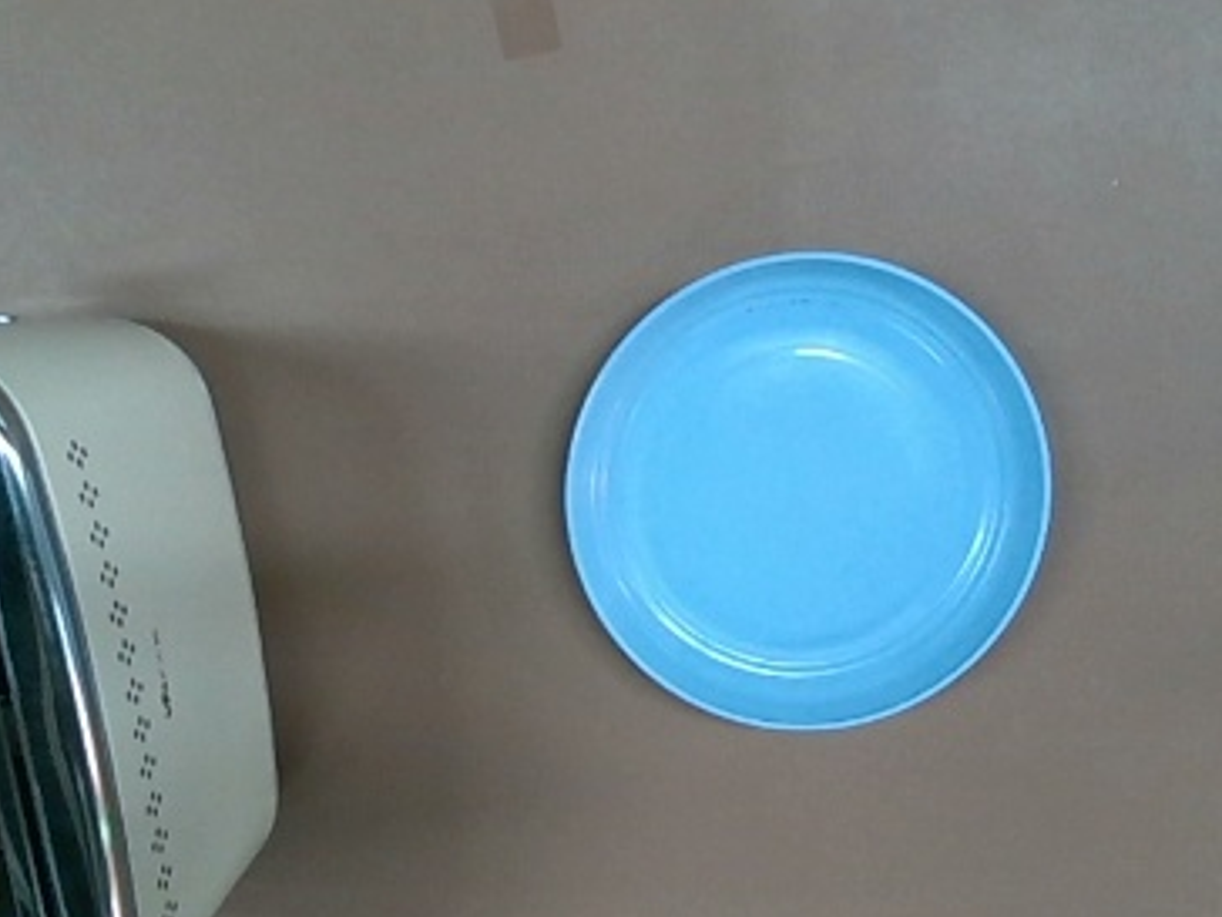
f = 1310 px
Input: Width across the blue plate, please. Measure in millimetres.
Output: 199
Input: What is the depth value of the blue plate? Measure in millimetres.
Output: 546
